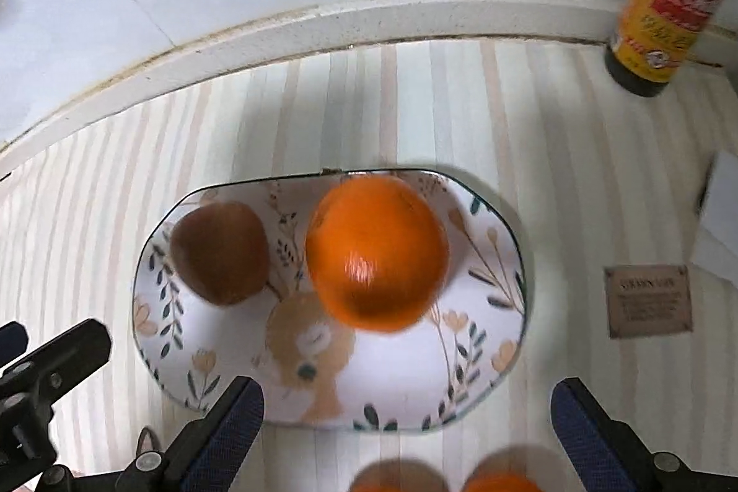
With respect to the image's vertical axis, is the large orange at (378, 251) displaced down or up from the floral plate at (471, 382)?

Up.

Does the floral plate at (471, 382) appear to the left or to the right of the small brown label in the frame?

Left.

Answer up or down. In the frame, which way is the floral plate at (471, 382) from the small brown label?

Down.

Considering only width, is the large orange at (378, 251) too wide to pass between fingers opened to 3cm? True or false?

True.

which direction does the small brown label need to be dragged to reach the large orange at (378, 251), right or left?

Left.

